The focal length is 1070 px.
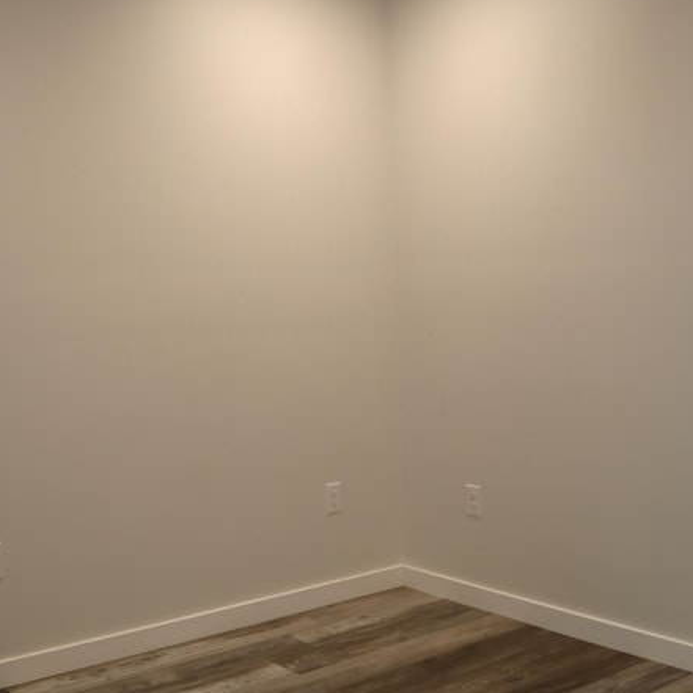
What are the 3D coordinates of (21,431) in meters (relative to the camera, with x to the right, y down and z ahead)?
(-1.03, 0.27, 3.36)

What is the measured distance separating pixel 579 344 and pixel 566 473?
1.48ft

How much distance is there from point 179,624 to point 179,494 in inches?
18.0

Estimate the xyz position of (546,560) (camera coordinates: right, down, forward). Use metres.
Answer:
(0.71, 0.76, 3.79)

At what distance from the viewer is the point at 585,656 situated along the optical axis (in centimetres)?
350

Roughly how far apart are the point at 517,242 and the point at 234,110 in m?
1.11

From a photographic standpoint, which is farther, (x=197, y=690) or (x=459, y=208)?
(x=459, y=208)

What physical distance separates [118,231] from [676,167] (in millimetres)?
1783

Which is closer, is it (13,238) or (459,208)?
(13,238)

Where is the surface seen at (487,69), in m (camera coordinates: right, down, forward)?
(0.50, -0.98, 3.87)

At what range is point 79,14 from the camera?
346 centimetres

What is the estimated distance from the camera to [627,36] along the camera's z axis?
340 centimetres

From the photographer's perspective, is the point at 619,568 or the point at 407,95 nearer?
the point at 619,568

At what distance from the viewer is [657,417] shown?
3389 mm

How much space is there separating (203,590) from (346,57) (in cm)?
207

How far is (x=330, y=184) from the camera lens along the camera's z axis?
4.09 metres

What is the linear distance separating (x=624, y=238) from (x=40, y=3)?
199 cm

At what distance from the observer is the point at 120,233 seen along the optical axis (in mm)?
3562

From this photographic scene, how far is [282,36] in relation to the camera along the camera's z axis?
395 cm

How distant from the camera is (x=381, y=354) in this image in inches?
168

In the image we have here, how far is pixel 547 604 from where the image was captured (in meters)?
3.79
